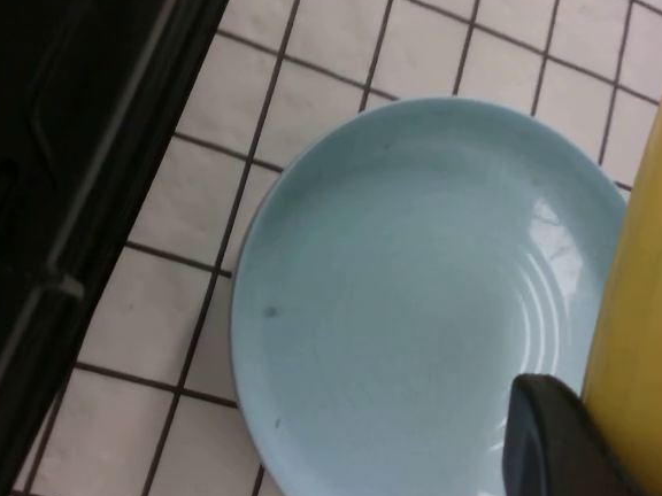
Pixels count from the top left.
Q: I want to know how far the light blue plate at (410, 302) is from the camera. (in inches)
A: It's roughly 12.1 inches from the lens.
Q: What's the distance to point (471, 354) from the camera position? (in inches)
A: It's roughly 12.3 inches from the lens.
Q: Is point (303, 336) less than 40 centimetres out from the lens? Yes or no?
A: yes
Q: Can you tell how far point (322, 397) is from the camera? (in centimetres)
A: 28.7 centimetres, roughly.
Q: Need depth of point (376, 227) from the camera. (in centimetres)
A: Point (376, 227) sits about 30.7 centimetres away.
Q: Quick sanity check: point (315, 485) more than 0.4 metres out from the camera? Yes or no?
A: no
